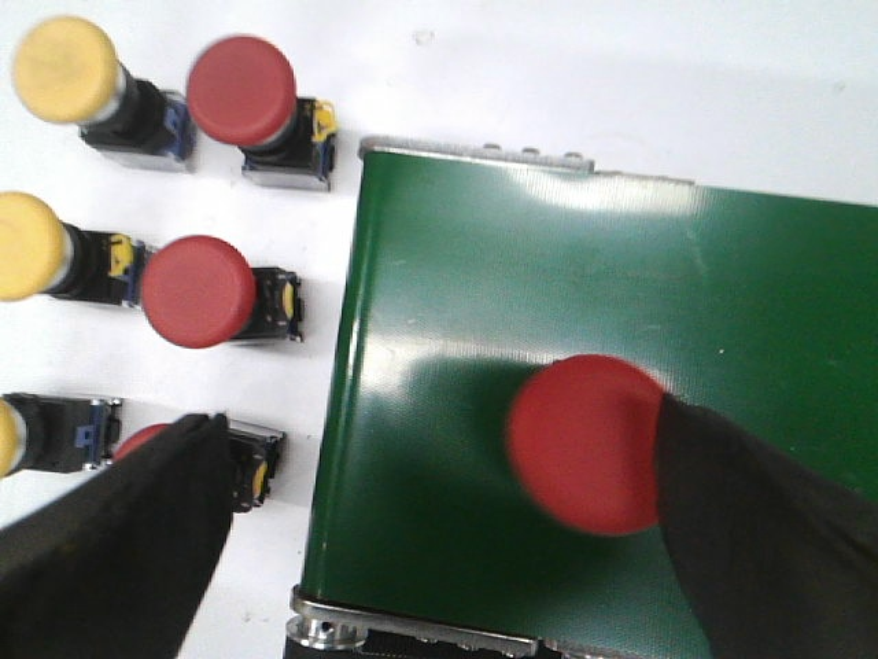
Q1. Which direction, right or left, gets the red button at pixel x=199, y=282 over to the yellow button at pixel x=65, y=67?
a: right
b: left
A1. b: left

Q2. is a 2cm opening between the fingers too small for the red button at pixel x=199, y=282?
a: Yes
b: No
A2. a: Yes

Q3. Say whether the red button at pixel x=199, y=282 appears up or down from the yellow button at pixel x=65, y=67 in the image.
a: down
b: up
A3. a: down

